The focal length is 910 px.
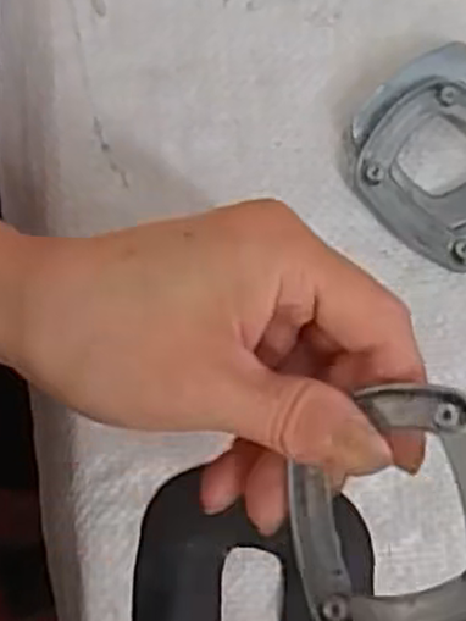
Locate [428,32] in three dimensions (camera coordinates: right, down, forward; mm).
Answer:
(72, -103, 338)

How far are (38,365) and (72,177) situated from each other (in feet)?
0.37

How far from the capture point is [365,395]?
9.44 inches

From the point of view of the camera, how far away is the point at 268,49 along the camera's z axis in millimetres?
333

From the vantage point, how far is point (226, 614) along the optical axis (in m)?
0.30

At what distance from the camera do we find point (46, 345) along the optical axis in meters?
0.23

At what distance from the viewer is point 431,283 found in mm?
321

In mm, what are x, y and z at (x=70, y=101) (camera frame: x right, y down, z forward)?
(-60, -77, 330)

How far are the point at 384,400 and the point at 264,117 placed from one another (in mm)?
134

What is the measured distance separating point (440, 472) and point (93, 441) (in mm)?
117

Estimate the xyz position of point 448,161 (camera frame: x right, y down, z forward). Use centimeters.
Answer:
(7.8, -5.4, 33.2)

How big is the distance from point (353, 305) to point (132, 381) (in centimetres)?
6.0

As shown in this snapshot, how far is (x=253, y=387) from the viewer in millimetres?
230

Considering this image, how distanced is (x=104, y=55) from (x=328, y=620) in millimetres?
210

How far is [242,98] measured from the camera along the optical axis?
32.9cm

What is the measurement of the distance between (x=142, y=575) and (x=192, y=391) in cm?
9.9

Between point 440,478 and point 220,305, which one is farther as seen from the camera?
point 440,478

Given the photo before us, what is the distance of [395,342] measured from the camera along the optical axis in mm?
237

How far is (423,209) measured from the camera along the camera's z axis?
32.2 cm
